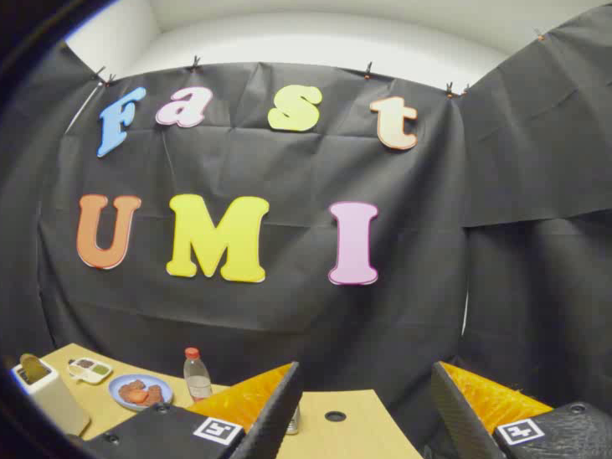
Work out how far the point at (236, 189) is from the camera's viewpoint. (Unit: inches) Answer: Depth: 36.2 inches.
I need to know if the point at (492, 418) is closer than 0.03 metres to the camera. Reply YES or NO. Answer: NO
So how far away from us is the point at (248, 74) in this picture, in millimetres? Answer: I'd say 989 millimetres.
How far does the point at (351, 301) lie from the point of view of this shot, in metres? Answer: 0.872 metres.
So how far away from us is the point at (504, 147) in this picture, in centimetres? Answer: 66.4 centimetres, roughly.
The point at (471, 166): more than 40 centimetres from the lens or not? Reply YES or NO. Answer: YES
